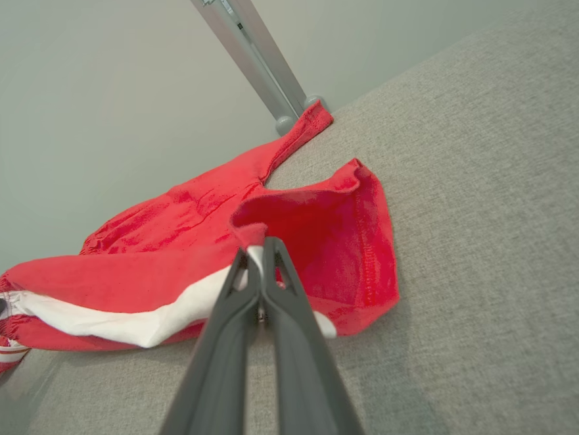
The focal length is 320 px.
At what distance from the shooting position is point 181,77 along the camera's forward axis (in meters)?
0.524

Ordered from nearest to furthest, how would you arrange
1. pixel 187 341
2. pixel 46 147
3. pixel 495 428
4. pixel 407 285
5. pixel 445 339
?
pixel 495 428 < pixel 445 339 < pixel 407 285 < pixel 187 341 < pixel 46 147

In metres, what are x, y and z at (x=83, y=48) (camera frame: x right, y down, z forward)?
(-0.328, -0.271, 0.477)

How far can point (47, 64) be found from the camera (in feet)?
1.586

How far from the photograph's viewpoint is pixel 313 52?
0.521m

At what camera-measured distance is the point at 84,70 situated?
0.498m

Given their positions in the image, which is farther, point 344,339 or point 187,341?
point 187,341

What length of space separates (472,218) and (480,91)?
99mm

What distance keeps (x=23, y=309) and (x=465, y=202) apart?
311mm

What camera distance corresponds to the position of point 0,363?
291 mm

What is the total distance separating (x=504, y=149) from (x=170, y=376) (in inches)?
8.67

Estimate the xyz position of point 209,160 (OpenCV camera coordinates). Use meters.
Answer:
(-0.158, -0.113, 0.627)

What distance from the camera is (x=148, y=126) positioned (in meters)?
0.570

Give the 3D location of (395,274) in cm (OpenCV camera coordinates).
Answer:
(4.7, 2.6, 15.3)

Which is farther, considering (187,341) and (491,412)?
(187,341)

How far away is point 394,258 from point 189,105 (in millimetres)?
504

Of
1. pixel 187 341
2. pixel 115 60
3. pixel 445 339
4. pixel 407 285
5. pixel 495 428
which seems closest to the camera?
pixel 495 428

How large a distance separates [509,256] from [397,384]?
68mm

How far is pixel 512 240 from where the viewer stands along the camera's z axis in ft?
0.470

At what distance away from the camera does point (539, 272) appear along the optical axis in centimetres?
13.2

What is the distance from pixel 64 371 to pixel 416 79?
14.45 inches

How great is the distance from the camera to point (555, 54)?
200mm

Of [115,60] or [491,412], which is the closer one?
[491,412]
